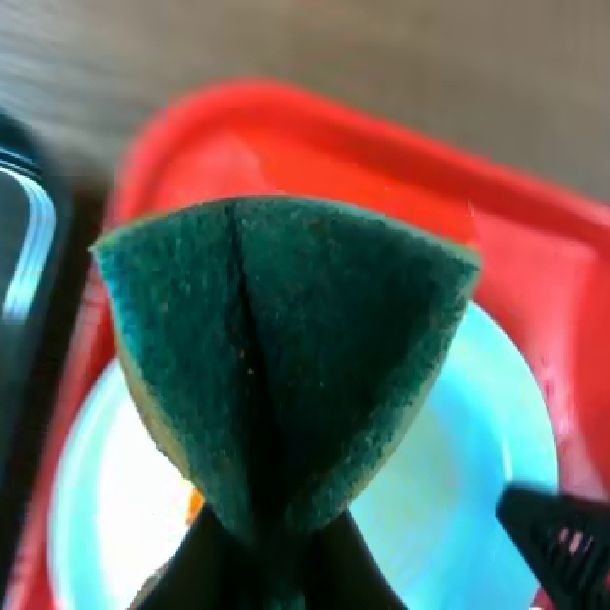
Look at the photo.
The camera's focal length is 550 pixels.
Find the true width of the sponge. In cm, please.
4.6 centimetres.
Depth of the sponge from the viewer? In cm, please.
7.8 centimetres.
